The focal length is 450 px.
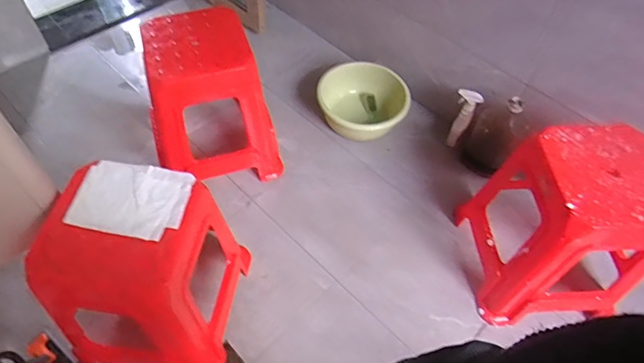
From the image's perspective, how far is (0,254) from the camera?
0.939 m

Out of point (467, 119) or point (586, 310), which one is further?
point (467, 119)

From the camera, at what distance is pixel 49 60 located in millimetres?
1845

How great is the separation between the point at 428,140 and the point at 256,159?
0.642m

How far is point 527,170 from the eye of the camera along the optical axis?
3.816 feet

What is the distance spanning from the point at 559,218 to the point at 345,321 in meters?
0.638

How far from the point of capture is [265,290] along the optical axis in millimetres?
1379

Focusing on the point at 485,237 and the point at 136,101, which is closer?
the point at 485,237

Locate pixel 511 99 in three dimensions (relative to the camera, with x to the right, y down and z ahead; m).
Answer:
(0.612, -0.269, 1.459)

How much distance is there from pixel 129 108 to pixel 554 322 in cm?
163.9

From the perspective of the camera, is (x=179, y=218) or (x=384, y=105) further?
(x=384, y=105)

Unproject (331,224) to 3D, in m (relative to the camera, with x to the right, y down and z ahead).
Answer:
(0.030, 0.139, 1.488)

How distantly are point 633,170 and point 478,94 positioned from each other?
543 mm

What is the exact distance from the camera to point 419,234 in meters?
1.505

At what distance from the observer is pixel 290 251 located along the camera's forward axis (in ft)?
4.731

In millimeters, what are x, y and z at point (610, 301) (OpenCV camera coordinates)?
(830, 344, 1333)

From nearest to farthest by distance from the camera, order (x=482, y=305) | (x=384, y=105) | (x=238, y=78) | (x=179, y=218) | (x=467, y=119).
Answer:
(x=179, y=218) → (x=238, y=78) → (x=482, y=305) → (x=467, y=119) → (x=384, y=105)

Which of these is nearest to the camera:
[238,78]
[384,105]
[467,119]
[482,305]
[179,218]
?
[179,218]

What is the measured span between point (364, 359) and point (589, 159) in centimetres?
78.4

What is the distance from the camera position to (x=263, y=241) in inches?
57.33

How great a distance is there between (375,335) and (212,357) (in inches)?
17.90

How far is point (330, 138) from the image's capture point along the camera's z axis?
1678 mm

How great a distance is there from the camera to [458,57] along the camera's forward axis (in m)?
1.573
